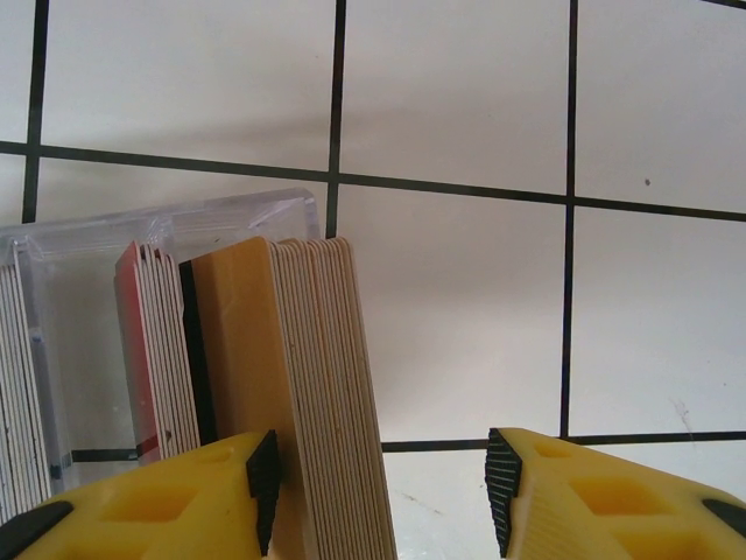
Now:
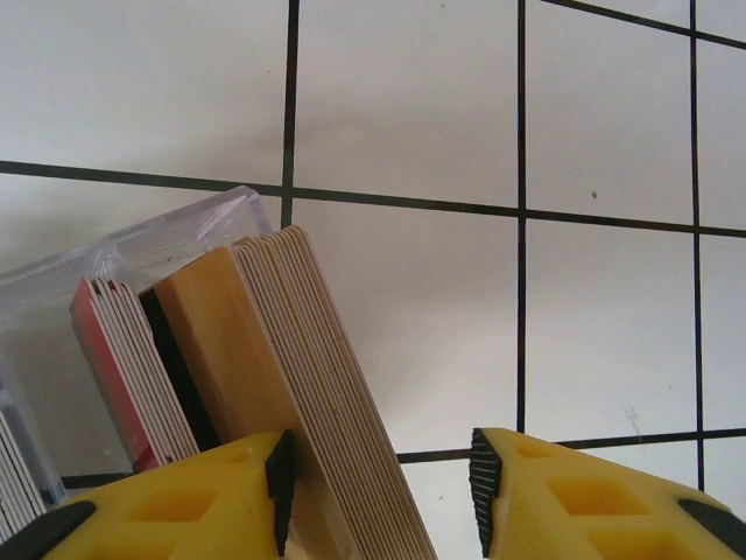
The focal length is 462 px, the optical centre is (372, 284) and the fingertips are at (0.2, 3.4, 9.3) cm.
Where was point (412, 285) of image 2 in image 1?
[454, 274]
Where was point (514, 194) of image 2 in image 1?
[563, 181]
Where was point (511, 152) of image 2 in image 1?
[560, 137]
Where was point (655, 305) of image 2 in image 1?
[712, 298]
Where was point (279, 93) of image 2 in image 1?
[324, 85]
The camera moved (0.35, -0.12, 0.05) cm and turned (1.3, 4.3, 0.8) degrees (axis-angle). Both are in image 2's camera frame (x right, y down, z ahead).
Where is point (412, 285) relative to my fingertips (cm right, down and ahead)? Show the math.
Match in image 1: (454, 274)
Lens distortion: small
With the camera's turn undone = (454, 274) rotated by (-1.3, -4.3, -0.8) degrees = (419, 284)
Shift in x = 419 - 412 = 7 px, too small to triangulate
Depth: about 18.2 cm
Right of the camera = (x - centre x) * depth / focal length = (412 - 372) * 18.2 / 462 = 1.6 cm
Down from the camera = (y - centre y) * depth / focal length = (285 - 284) * 18.2 / 462 = 0.0 cm
Offset = (right, down, depth) - fingertips = (1.6, 0.0, 18.2) - (0.2, 3.4, 9.3) = (1.4, -3.4, 8.9) cm
Between the fingers? no
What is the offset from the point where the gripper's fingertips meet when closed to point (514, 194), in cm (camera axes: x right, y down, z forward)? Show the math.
Match in image 1: (563, 181)
Lens distortion: small
With the camera's turn undone = (563, 181) rotated by (-1.3, -4.3, -0.8) degrees = (521, 192)
Shift in x = 521 - 514 = 7 px, too small to triangulate
Depth: about 19.7 cm
Right of the camera = (x - centre x) * depth / focal length = (514 - 372) * 19.7 / 462 = 6.1 cm
Down from the camera = (y - centre y) * depth / focal length = (194 - 284) * 19.7 / 462 = -3.8 cm
Offset = (right, down, depth) - fingertips = (6.1, -3.8, 19.7) - (0.2, 3.4, 9.3) = (5.9, -7.2, 10.4) cm
Between the fingers? no
